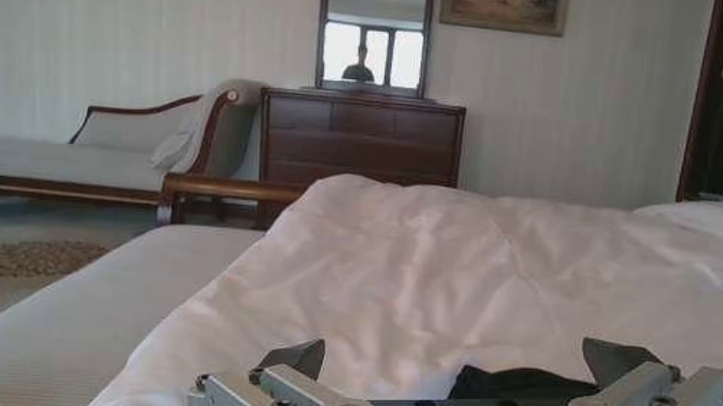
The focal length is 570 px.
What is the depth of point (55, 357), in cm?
88.4
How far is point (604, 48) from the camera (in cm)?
359.2
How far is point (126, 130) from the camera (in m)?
3.462
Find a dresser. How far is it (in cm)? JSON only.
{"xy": [321, 134], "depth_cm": 318.8}
